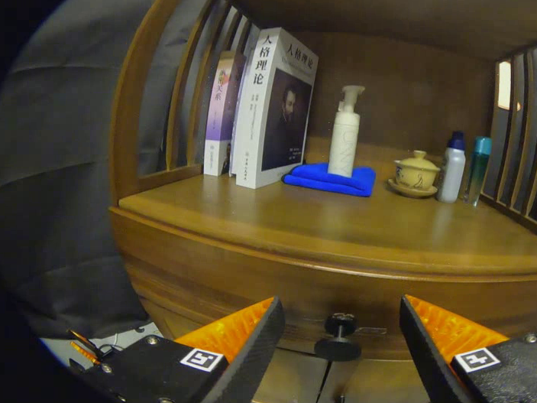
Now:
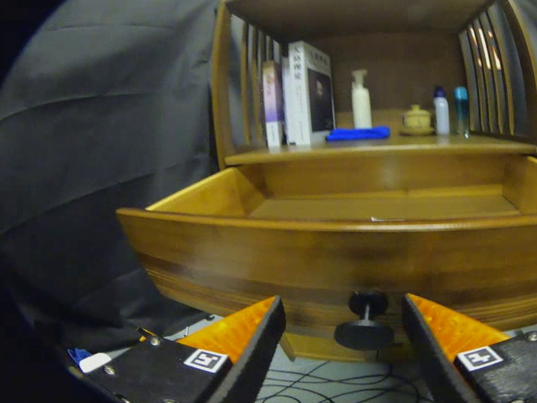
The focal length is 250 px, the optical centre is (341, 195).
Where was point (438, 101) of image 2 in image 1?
[453, 153]
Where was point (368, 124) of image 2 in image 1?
[348, 167]
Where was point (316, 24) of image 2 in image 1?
[309, 10]
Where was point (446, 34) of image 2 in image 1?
[480, 60]
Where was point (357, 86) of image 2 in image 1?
[346, 108]
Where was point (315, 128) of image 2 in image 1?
[268, 163]
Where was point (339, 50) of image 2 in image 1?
[333, 52]
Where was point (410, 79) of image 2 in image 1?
[419, 112]
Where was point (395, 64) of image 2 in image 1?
[404, 86]
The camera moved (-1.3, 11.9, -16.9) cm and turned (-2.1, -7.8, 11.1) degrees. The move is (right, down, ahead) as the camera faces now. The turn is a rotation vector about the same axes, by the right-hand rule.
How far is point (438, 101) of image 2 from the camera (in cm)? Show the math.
In image 1: (453, 153)
Lens distortion: too large to triangulate
Estimated depth: about 51.4 cm
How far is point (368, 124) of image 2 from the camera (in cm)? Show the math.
In image 1: (348, 167)
Lens distortion: too large to triangulate
Estimated depth: about 57.9 cm
